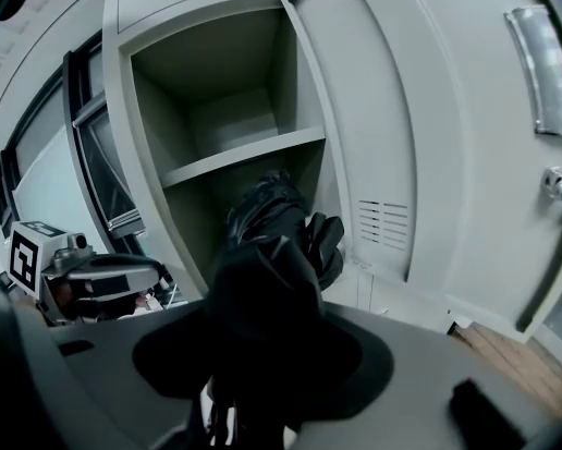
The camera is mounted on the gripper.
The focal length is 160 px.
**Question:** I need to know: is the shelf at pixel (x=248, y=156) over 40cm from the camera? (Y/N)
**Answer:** N

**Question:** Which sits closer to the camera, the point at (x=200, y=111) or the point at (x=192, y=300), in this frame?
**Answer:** Going with the point at (x=192, y=300).

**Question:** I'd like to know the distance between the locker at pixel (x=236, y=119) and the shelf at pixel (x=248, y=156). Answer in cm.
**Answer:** Approximately 39.9cm.

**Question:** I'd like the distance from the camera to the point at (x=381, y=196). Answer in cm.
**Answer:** 18.3cm.

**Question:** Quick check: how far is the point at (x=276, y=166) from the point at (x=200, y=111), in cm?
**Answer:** About 34.2cm, straight-line.

